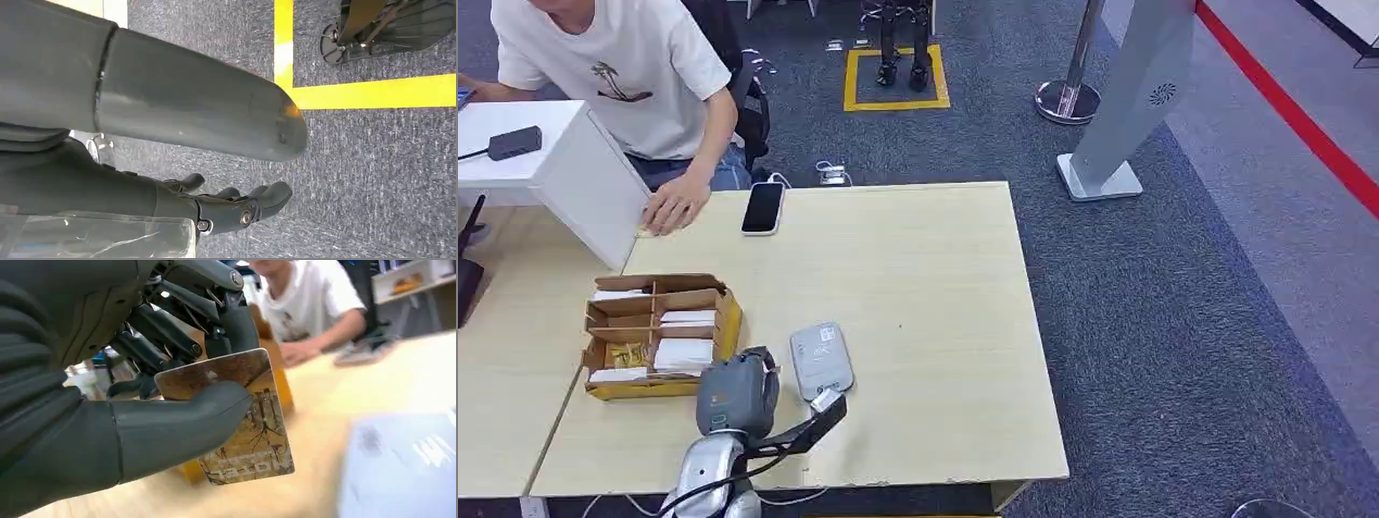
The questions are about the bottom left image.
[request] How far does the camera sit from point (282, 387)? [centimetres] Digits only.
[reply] 28.5
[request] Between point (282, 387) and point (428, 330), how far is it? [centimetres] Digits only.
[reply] 222.4
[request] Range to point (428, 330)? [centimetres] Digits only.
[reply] 184.7
